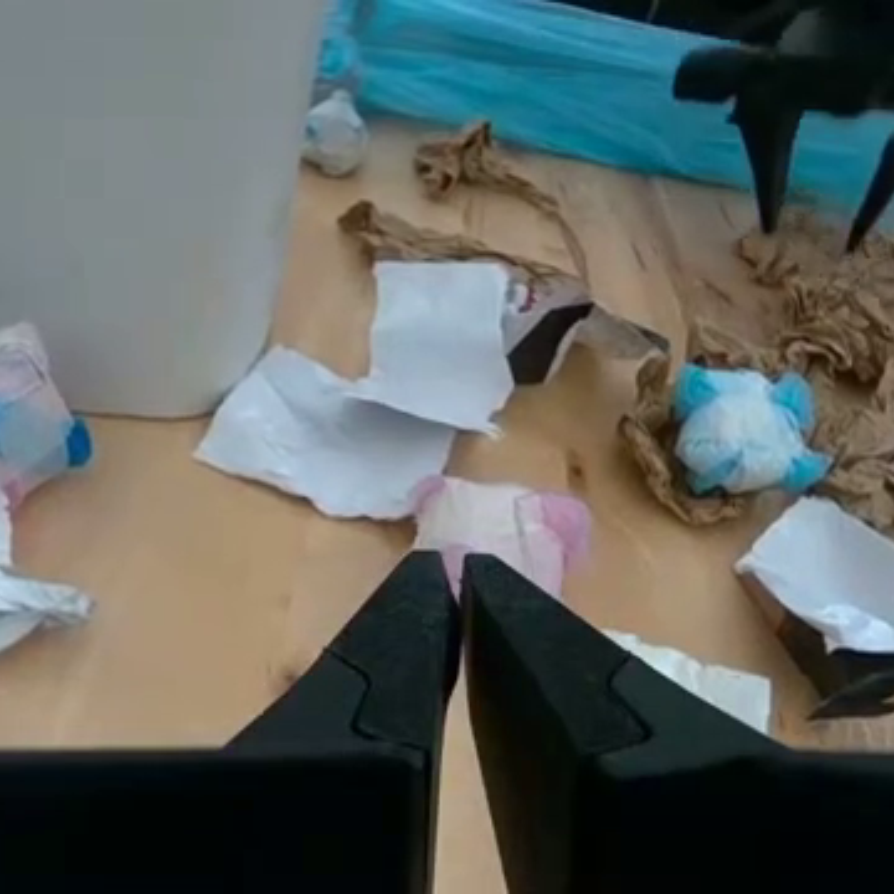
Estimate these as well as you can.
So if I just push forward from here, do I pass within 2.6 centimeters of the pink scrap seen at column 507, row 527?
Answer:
No
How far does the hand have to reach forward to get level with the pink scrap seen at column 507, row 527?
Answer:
0.117 meters
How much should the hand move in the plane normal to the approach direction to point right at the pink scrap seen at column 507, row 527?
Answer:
Right: 0.024 meters, down: 0.044 meters
